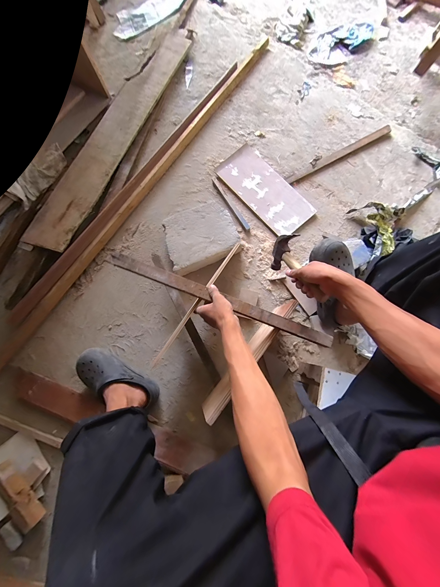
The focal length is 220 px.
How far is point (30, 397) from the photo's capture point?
2.285ft

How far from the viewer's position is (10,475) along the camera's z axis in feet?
2.058

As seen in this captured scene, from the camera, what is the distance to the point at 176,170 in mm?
890

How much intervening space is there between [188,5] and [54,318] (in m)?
1.600

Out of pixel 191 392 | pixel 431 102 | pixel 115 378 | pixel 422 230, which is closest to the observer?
pixel 115 378

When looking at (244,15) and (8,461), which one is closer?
(8,461)

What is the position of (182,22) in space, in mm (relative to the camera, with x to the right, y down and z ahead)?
(-183, -1333, 1063)

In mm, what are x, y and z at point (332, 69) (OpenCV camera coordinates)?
(526, -1054, 1016)

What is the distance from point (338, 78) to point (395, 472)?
146.0 centimetres

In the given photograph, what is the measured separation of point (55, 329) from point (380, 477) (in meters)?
0.931

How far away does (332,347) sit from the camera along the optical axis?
27.72 inches

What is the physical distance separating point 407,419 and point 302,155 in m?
0.934

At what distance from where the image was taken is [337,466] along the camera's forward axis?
32.1 cm

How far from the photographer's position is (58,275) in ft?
2.536

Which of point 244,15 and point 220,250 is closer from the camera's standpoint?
point 220,250

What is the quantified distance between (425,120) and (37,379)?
185.1cm

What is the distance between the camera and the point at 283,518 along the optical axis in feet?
0.707

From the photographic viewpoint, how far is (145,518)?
0.868 feet

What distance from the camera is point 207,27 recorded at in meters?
1.054

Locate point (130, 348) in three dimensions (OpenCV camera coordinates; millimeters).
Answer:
(-304, 189, 739)

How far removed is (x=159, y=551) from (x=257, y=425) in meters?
0.167

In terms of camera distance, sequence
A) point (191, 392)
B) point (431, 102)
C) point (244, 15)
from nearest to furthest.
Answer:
point (191, 392), point (431, 102), point (244, 15)

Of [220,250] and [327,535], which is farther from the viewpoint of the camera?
[220,250]
